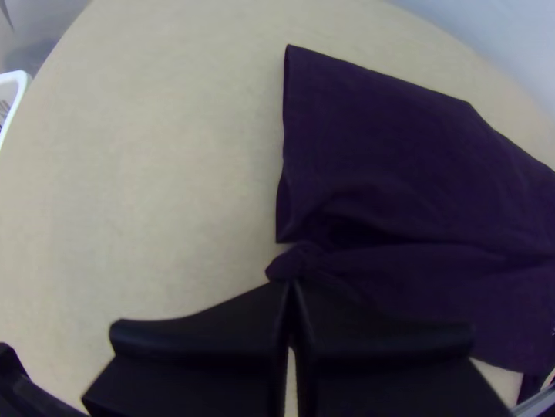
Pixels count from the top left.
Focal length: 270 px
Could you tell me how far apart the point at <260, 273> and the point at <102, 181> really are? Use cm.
Going straight from the point at <260, 273> to the point at <102, 181> covers 13.9 cm.
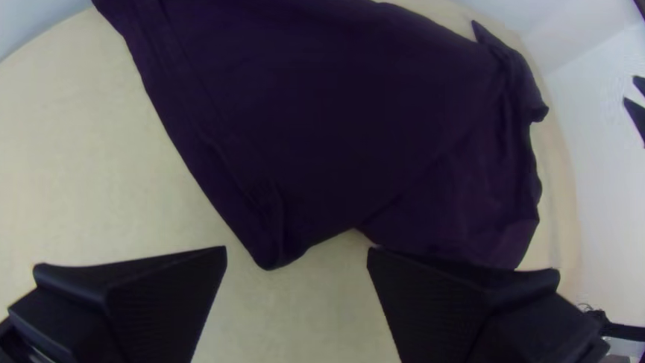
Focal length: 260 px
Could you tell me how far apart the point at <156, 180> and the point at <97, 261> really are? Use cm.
Going straight from the point at <156, 180> to the point at <97, 261> covers 8.5 cm.
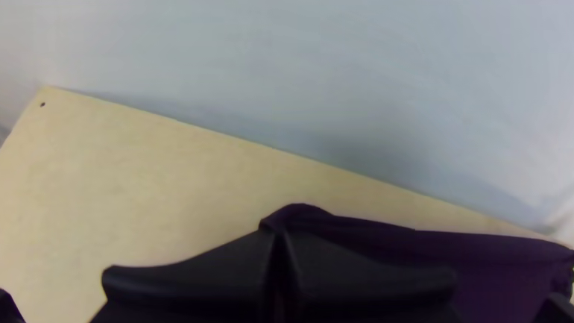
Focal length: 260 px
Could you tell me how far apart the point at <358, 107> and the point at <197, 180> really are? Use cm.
Going straight from the point at <358, 107> to the point at <197, 180> covers 14.4 cm.
